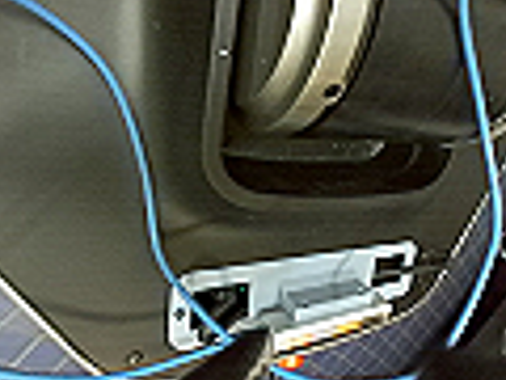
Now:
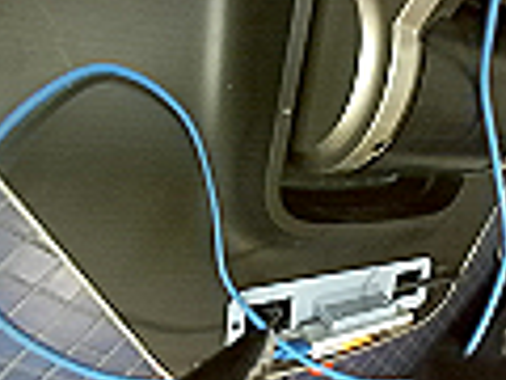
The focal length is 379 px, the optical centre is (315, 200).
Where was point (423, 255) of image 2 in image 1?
[406, 239]
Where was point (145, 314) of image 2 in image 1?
[61, 298]
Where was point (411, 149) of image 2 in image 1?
[374, 100]
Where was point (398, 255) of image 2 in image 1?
[377, 238]
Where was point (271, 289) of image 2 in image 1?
[223, 272]
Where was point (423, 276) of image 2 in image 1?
[406, 263]
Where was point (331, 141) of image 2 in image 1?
[272, 85]
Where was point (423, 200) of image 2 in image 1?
[406, 176]
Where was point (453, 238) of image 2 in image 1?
[440, 220]
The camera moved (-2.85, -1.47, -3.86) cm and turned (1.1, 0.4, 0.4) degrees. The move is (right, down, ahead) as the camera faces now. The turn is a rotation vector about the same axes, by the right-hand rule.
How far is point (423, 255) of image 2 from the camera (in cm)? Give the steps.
In image 1: (406, 239)
Lens distortion: small
Without the rotation = (406, 239) rotated by (-1.1, -0.4, -0.4) degrees = (404, 246)
Disparity in x = 404 - 423 = -19 px
Pixels from centre = 404 - 315 = 89 px
Depth = (focal length * move right - pixels from centre * move ahead) / disparity = (379 * (-2.85) - 89 * (-3.86)) / (-19) = (-1080.15 - (-343.54)) / (-19) = -736.61 / (-19) = 38.8 cm
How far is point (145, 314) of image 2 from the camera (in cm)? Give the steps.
In image 1: (61, 298)
Lens distortion: small
Without the rotation = (61, 298) rotated by (-1.1, -0.4, -0.4) degrees = (57, 308)
Disparity in x = 57 - 145 = -88 px
Pixels from centre = 57 - 315 = -258 px
Depth = (focal length * move right - pixels from centre * move ahead) / disparity = (379 * (-2.85) - (-258) * (-3.86)) / (-88) = (-1080.15 - 995.88) / (-88) = -2076.03 / (-88) = 23.6 cm
